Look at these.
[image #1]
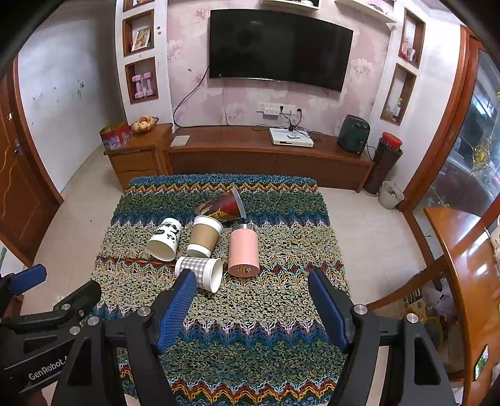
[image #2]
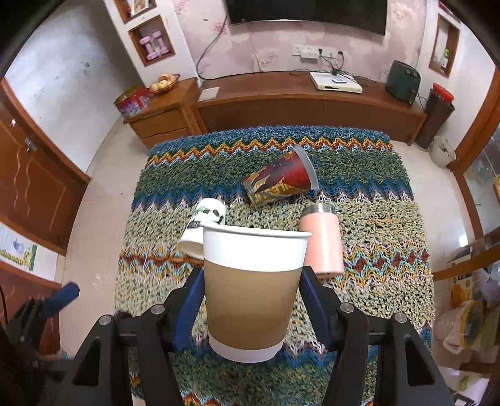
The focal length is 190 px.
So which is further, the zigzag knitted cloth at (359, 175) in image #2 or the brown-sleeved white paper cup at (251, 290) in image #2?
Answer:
the zigzag knitted cloth
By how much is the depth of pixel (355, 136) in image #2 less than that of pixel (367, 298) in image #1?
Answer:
61.4 centimeters
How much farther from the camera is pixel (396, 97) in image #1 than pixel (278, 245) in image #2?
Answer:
104.5 centimeters
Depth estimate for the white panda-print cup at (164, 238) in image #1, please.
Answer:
37.8 centimeters
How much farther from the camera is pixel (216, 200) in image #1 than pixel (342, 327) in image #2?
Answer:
39.1 centimeters
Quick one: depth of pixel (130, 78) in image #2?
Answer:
173.7 centimeters
